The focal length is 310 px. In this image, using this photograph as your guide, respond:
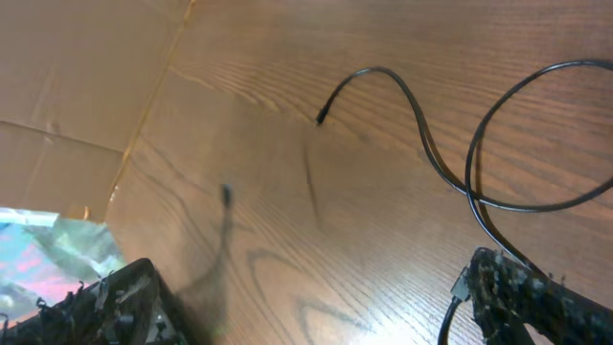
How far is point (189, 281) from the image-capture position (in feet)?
1.78

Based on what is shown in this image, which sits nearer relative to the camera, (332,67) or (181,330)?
(332,67)

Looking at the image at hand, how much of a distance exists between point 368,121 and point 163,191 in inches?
19.58

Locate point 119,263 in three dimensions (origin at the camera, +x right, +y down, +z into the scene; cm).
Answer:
(-57.3, 28.6, 95.8)

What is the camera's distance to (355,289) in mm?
342

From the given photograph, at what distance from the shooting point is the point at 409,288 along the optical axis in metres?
0.31

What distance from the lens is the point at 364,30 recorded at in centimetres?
42.4

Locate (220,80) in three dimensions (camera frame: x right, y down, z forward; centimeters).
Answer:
(-16.9, -18.3, 63.4)

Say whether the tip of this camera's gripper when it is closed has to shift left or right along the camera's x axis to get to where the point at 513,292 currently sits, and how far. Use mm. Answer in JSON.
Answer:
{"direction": "right", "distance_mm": 51}

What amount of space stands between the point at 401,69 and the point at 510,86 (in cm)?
11.9

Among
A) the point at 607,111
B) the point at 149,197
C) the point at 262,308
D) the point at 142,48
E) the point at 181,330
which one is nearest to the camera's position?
the point at 607,111

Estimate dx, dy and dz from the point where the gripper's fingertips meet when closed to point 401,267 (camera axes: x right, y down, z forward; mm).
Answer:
(101, 64, 222)

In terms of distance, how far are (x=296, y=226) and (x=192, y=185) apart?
287 millimetres

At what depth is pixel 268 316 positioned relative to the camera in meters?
0.41

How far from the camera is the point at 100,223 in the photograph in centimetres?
87.9

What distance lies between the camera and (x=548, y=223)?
0.822 ft

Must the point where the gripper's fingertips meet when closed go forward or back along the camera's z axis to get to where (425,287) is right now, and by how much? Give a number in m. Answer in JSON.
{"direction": "forward", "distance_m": 0.203}

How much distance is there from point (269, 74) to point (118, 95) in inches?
19.25

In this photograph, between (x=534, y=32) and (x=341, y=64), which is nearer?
(x=534, y=32)

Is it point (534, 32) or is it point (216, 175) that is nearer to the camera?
point (534, 32)

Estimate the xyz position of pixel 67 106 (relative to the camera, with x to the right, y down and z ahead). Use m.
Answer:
(-0.560, -0.151, 0.729)

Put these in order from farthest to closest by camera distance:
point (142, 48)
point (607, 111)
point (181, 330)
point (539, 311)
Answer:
point (142, 48)
point (181, 330)
point (607, 111)
point (539, 311)

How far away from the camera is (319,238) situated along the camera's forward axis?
1.278 ft

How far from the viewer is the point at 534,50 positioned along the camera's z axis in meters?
0.29

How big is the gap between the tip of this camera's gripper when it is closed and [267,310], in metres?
0.36

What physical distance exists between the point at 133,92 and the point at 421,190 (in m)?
0.78

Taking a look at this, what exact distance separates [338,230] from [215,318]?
259 mm
